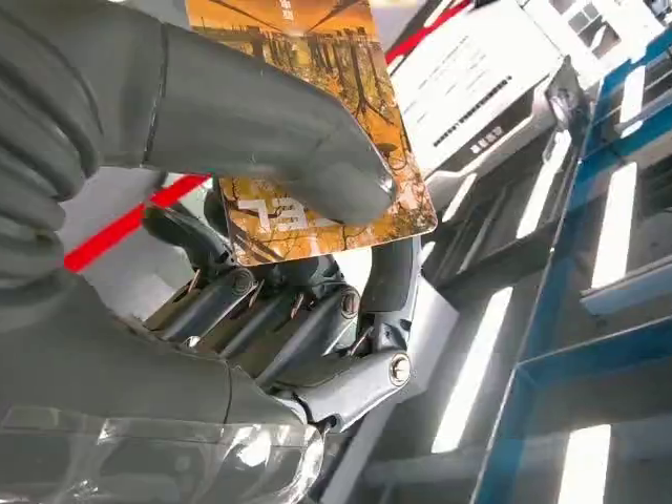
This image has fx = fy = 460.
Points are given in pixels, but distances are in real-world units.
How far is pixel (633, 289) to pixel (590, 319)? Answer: 0.30m
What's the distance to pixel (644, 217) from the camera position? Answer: 2.91m
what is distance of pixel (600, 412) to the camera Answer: 2.00m
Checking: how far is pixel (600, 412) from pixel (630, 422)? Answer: 0.15m
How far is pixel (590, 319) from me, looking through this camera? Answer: 2.38m
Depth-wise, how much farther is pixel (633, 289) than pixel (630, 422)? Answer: 0.32m
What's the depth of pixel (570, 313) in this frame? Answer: 2.53m
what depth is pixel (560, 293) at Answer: 2.69m
